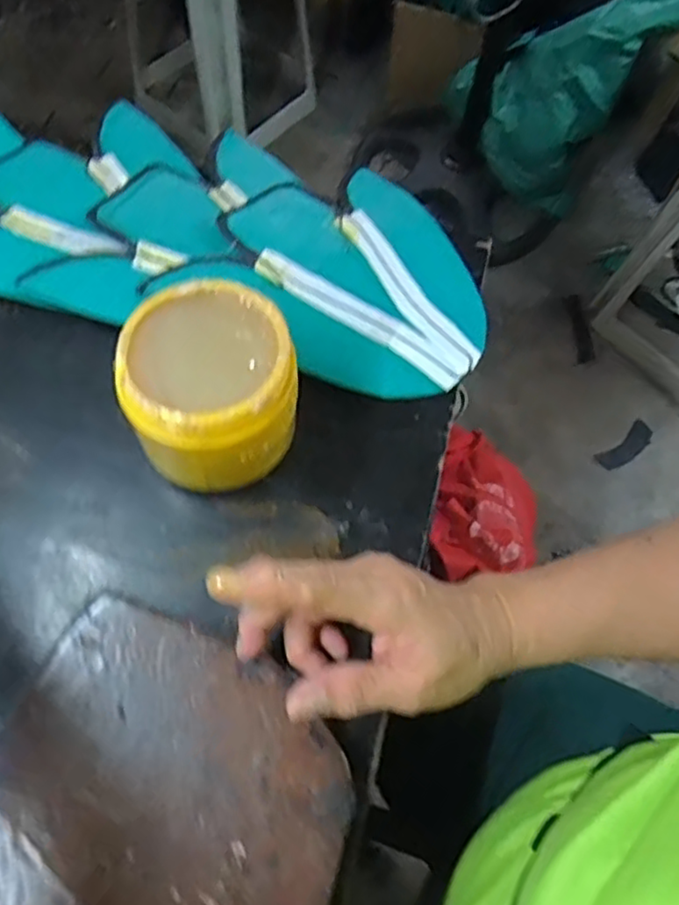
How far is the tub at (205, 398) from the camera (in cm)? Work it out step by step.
Endpoints: (205, 280), (205, 493)
Actual size ≈ 11.9 cm
Apparent size = 493 - 280 = 213 px
Focal length ≈ 670 px
Distance = focal length · actual size / apparent size = 670 · 11.9 / 213 = 37.4 cm
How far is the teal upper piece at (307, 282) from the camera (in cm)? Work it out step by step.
Endpoints: (227, 218), (484, 344)
Actual size ≈ 20.1 cm
Apparent size = √((484 - 227)² + (344 - 218)²) = 286 px
Distance = focal length · actual size / apparent size = 670 · 20.1 / 286 = 47.1 cm
